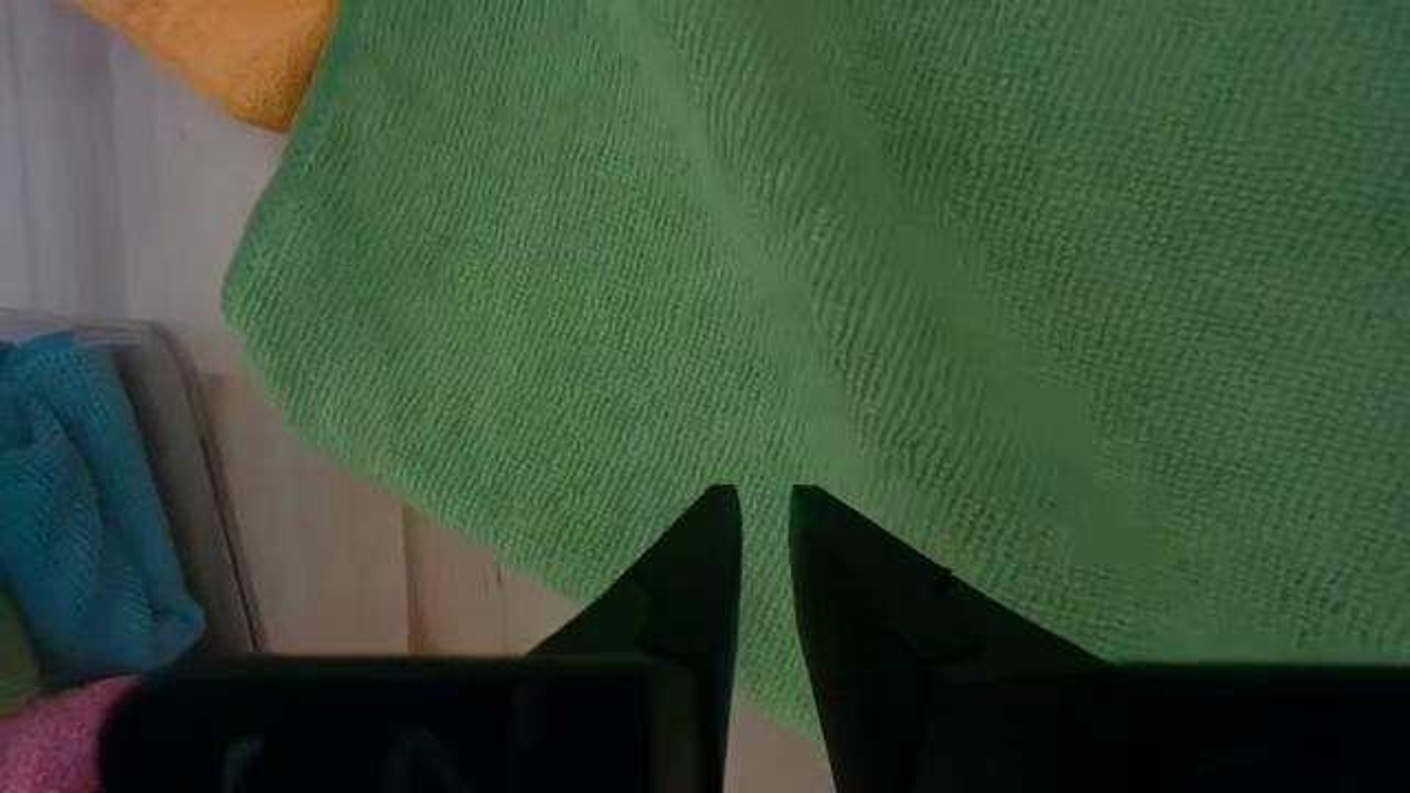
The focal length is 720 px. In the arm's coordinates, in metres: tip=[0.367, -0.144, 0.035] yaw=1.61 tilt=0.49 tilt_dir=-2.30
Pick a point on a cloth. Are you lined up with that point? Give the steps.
Cloth: at (91, 569)
Where the gripper would land: (831, 492)
Gap right in the picture ≈ -0.202 m
Gap up in the picture ≈ -0.027 m
Picture right, in the arm's axes = (cos(yaw), sin(yaw)) = (cos(1.61), sin(1.61)) = (-0.039, 0.999)
Picture up, in the arm's axes = (-sin(yaw), cos(yaw)) = (-0.999, -0.039)
Move = gap right × picture right + gap up × picture up = -0.202 × (-0.039, 0.999) + (-0.027) × (-0.999, -0.039) = (0.035, -0.201) m
Target = tip + move = (0.367, -0.144) + (0.035, -0.201) = (0.402, -0.345) m
Distance to move = √(0.035² + (-0.201)²) = 0.204 m
Lined up (within 0.02 m)? 0.204 ≥ 0.02, so no
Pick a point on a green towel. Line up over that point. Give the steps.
Green towel: at (952, 256)
Where the gripper would land: (831, 492)
Gap right in the picture ≈ 0.024 m
Gap up in the picture ≈ 0.046 m
Picture right, in the arm's axes = (cos(yaw), sin(yaw)) = (cos(1.61), sin(1.61)) = (-0.039, 0.999)
Picture up, in the arm's axes = (-sin(yaw), cos(yaw)) = (-0.999, -0.039)
Move = gap right × picture right + gap up × picture up = 0.024 × (-0.039, 0.999) + 0.046 × (-0.999, -0.039) = (-0.047, 0.022) m
Target = tip + move = (0.367, -0.144) + (-0.047, 0.022) = (0.320, -0.122) m
Distance to move = √((-0.047)² + 0.022²) = 0.052 m
Lined up already (within 0.02 m)? 0.052 ≥ 0.02, so no
